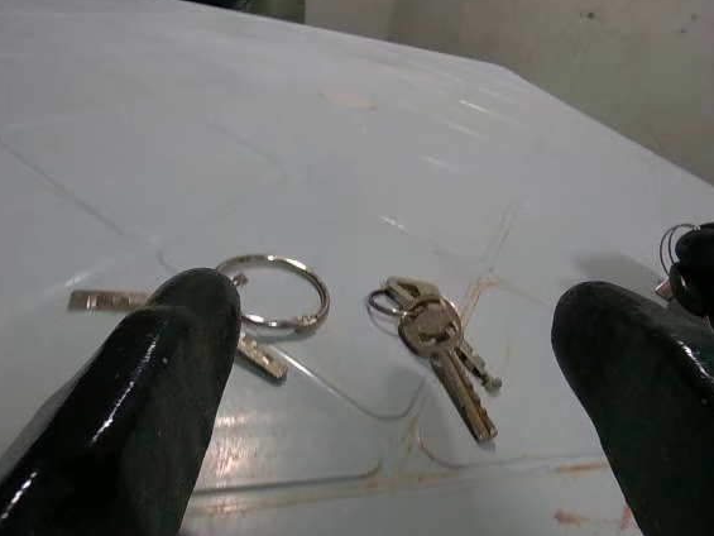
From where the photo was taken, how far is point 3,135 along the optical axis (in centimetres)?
24.1

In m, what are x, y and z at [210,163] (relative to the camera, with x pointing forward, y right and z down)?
(0.270, -0.077, -0.056)

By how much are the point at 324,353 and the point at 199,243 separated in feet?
0.24

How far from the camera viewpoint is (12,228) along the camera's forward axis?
18.2cm

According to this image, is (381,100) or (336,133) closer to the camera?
(336,133)

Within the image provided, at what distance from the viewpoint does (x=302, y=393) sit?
150mm

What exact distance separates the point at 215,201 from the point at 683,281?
0.22m

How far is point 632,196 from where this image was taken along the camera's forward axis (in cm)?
40.5

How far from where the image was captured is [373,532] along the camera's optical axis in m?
0.12

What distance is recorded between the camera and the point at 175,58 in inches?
17.24

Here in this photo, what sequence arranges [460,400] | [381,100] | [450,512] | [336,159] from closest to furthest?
1. [450,512]
2. [460,400]
3. [336,159]
4. [381,100]

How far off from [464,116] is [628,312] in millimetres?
457

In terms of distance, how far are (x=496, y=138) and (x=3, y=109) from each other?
0.37 m

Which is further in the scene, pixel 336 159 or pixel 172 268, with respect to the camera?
pixel 336 159

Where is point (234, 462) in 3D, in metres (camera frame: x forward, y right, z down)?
(0.124, -0.029, 0.046)

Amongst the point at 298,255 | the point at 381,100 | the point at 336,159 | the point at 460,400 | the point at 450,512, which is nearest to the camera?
the point at 450,512

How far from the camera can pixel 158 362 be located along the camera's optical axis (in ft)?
0.22

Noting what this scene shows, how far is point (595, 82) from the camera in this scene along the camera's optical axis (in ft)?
3.13

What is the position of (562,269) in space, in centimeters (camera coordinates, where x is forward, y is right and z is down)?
(26.1, 10.6, 0.1)

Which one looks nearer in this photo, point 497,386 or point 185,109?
point 497,386

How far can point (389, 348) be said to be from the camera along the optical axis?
0.18 meters

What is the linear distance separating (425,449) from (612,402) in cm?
7.1

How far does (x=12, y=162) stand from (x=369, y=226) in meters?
0.16
